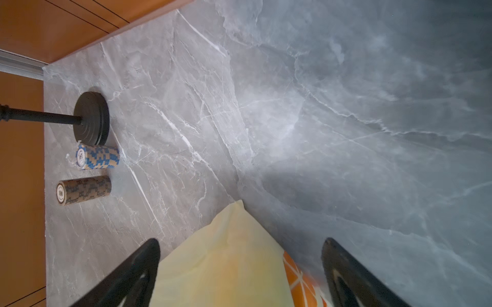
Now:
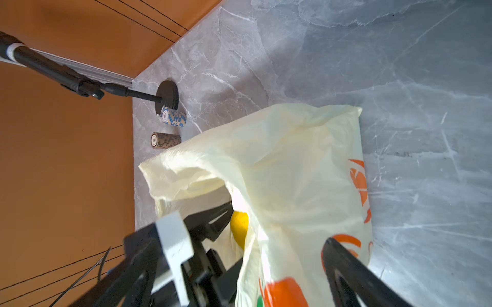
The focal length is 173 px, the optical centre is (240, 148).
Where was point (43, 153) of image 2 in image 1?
out of view
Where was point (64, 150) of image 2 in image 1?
out of view
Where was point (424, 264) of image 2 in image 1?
out of view
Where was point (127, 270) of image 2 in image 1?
on the gripper
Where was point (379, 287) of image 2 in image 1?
on the gripper
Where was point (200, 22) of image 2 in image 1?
[145, 21]
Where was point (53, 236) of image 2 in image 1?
out of view
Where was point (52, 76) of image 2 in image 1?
out of view
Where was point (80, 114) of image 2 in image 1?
out of view
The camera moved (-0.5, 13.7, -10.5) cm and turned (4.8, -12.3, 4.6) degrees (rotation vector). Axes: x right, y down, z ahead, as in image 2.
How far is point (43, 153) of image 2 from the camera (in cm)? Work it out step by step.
Same point in image 1: out of view, so can't triangulate
Estimated depth ≈ 53.8 cm
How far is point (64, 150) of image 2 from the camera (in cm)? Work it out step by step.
Same point in image 1: out of view, so can't triangulate
Estimated depth ≈ 57.4 cm
